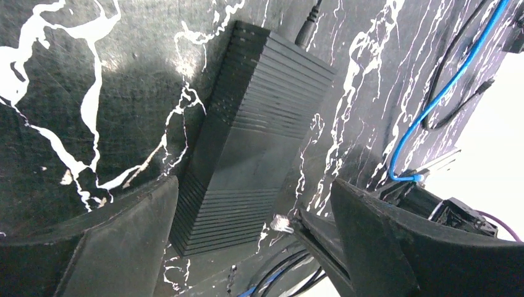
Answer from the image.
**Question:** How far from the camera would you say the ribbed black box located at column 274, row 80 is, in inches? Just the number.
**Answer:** 5.6

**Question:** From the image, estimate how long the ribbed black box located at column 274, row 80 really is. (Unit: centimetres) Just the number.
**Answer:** 13.7

